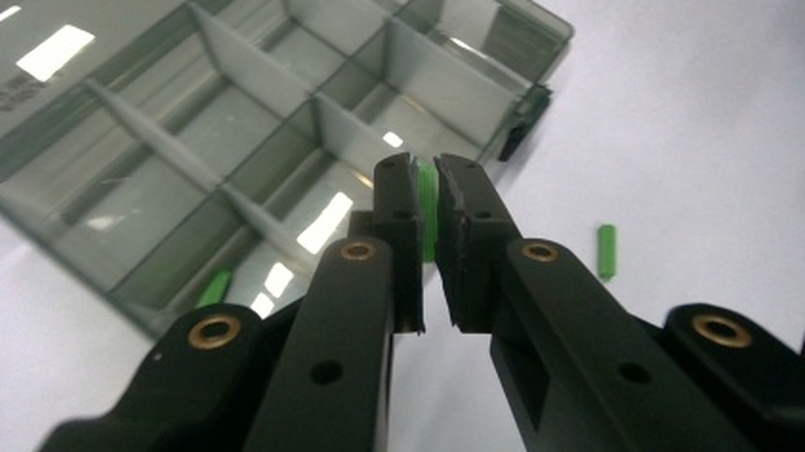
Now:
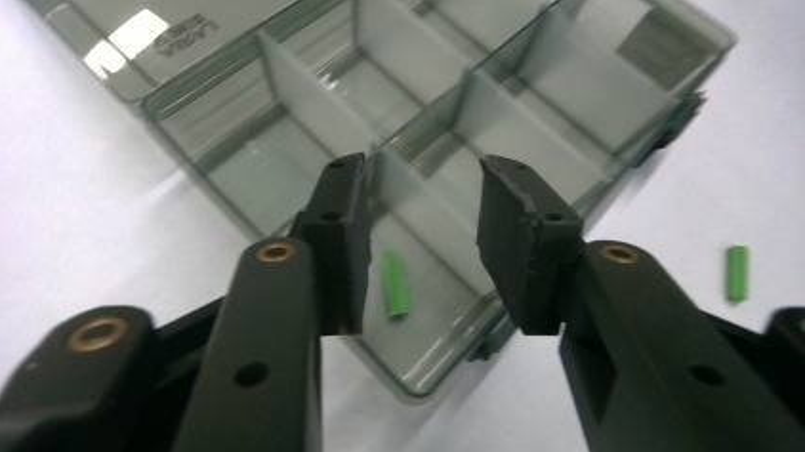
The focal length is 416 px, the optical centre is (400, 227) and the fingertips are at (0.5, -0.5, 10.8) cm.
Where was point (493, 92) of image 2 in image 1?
[337, 112]
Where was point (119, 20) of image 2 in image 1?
out of view
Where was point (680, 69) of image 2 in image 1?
[538, 60]
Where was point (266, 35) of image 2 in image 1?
[97, 85]
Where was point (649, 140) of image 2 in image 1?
[505, 136]
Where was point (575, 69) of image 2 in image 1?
[432, 74]
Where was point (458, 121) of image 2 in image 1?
[323, 138]
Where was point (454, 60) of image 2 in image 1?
[298, 85]
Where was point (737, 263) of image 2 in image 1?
[606, 242]
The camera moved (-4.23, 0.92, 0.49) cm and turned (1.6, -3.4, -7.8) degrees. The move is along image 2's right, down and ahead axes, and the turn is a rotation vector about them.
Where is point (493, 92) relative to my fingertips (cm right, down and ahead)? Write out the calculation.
Same point in image 1: (337, 112)
Lens distortion: small
Without the rotation = (337, 112) rotated by (-1.6, 3.4, 7.8) degrees = (377, 119)
Parallax in x = 377 - 493 = -116 px
Pixels from centre = 377 - 400 = -23 px
Depth = (focal length * move right - pixels from centre * move ahead) / parallax = (416 * (-4.23) - (-23) * 0.49) / (-116) = (-1759.68 - (-11.27)) / (-116) = -1748.41 / (-116) = 15.1 cm
Right of the camera = (x - centre x) * depth / focal length = (493 - 400) * 15.1 / 416 = 3.4 cm
Down from the camera = (y - centre y) * depth / focal length = (92 - 227) * 15.1 / 416 = -4.9 cm
Offset = (right, down, depth) - fingertips = (3.4, -4.9, 15.1) - (0.5, -0.5, 10.8) = (2.9, -4.4, 4.3) cm
Between the fingers? no
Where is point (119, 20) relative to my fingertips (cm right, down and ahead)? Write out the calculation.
Same point in image 1: out of view, so can't triangulate
Depth by eye: about 18.7 cm
Right of the camera: about -12.8 cm
Down from the camera: about -9.4 cm
Offset = (right, down, depth) - fingertips = (-12.8, -9.4, 18.7) - (0.5, -0.5, 10.8) = (-13.3, -8.9, 7.9) cm
Between the fingers? no
